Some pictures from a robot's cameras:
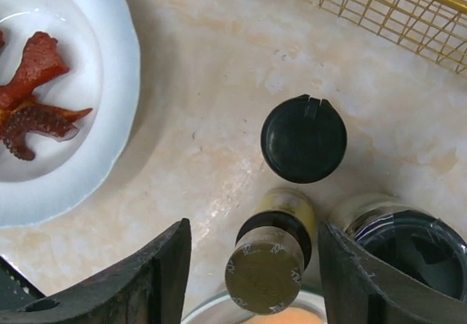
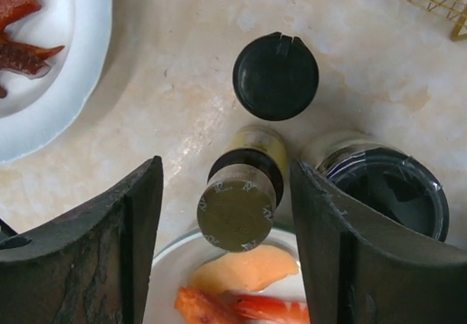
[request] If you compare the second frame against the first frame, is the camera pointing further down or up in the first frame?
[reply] up
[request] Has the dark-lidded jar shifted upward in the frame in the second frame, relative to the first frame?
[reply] yes
